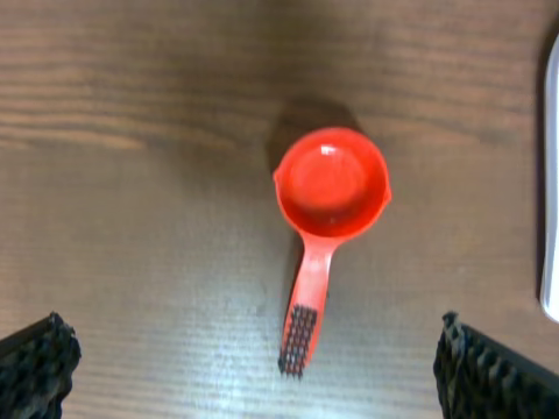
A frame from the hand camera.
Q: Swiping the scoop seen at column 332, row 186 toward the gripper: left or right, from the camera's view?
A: Left
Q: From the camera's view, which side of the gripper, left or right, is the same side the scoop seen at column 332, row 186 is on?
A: Right
